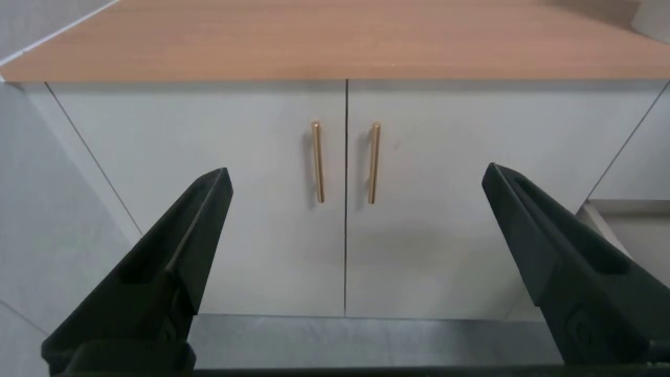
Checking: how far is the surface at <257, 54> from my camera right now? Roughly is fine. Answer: ~40 centimeters
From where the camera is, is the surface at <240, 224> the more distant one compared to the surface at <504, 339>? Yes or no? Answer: no
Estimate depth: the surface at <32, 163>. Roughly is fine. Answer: ~45 centimeters
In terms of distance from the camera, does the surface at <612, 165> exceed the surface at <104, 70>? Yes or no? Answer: yes
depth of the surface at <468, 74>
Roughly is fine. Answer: ~37 centimeters
